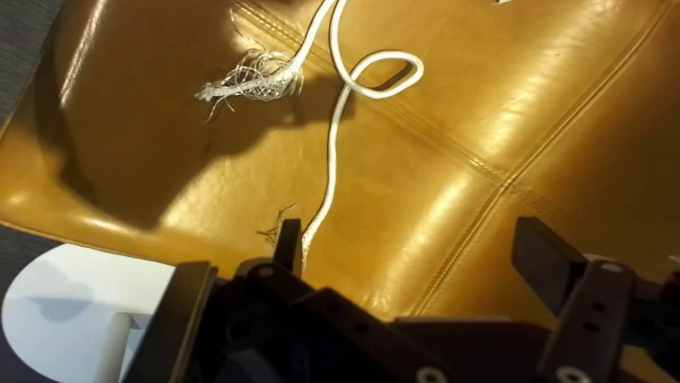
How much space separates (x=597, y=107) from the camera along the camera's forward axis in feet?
1.230

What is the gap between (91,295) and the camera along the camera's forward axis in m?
1.106

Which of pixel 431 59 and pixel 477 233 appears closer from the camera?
pixel 431 59

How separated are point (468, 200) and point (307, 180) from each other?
0.174m

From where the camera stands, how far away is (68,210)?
292 mm

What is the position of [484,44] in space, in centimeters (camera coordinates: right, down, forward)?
(12.9, -13.0, 34.6)

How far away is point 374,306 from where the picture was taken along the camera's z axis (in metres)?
0.422

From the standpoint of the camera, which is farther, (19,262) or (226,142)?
(19,262)

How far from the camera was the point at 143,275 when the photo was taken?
44.75 inches

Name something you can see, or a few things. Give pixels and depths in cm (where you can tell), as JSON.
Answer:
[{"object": "thin white cord", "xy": [332, 155]}, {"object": "tan leather chair seat", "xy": [392, 192], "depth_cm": 38.7}]

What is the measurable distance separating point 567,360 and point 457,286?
1.189 ft

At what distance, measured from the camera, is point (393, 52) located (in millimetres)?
324

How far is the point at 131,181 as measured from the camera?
0.305 m

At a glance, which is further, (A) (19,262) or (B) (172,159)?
(A) (19,262)

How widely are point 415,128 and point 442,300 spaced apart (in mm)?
189

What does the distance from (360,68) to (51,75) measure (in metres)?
0.224

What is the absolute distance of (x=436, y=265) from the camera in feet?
1.384

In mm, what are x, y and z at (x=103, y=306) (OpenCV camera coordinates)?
(-684, 333, 1133)
